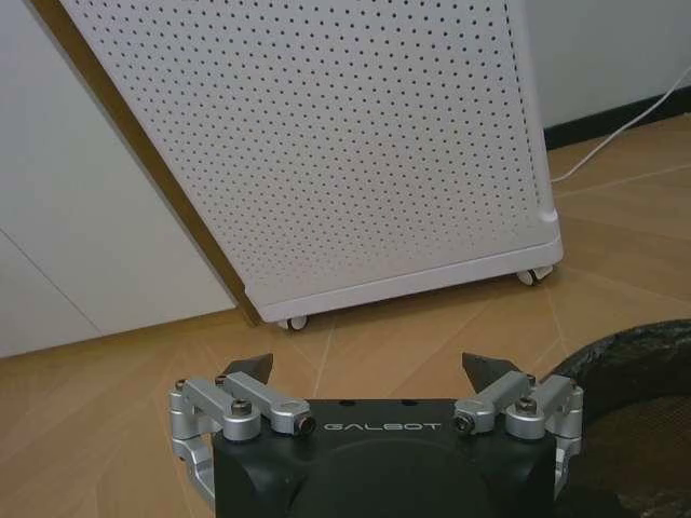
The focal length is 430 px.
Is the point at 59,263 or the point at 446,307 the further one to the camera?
the point at 59,263

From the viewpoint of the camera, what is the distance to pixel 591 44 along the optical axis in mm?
949

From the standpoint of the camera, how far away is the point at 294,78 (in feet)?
1.906

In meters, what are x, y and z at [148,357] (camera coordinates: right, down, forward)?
(-0.475, 0.223, 1.021)

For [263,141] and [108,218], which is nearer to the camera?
[263,141]

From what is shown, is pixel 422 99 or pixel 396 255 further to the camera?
pixel 396 255

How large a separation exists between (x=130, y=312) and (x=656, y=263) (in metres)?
1.057

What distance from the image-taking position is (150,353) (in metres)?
1.034

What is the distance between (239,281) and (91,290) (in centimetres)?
36.9

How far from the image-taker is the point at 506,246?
687 millimetres

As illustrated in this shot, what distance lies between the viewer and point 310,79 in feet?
1.900

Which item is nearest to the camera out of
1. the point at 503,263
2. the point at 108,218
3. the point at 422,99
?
the point at 422,99

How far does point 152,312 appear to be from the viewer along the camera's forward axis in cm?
97.7

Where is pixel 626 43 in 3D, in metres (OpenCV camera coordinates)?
(0.624, -0.493, 0.936)

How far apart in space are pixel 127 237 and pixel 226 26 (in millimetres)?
484

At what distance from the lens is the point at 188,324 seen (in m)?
1.050

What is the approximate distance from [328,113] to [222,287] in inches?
17.69

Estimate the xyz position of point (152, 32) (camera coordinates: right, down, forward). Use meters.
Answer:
(-0.261, -0.314, 0.570)

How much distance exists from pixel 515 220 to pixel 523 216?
0.013 meters

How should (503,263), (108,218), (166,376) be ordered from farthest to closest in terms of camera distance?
1. (166,376)
2. (108,218)
3. (503,263)

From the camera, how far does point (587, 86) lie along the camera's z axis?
3.282 ft

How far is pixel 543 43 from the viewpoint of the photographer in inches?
38.02

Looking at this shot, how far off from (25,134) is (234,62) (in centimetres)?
44.8
